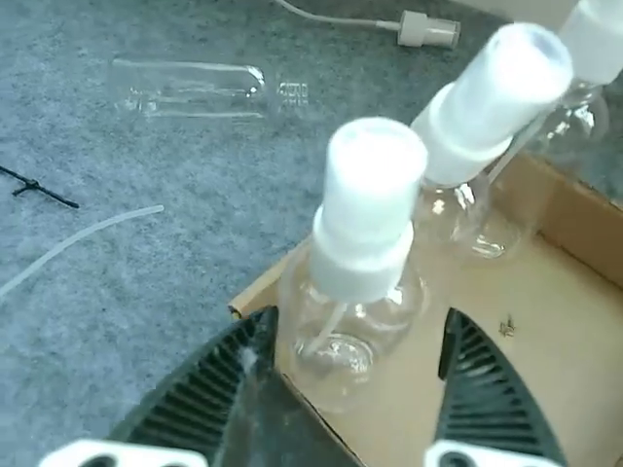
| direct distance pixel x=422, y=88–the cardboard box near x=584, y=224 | 13.9 centimeters |
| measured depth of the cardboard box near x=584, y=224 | 21.1 centimeters |
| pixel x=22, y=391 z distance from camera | 19.0 centimeters |
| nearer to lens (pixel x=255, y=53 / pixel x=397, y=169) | pixel x=397, y=169 |
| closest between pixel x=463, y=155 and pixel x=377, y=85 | pixel x=463, y=155 |
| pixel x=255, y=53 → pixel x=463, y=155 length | 24.6 centimeters |
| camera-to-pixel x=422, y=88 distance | 29.6 centimeters |
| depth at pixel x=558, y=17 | 31.8 centimeters |
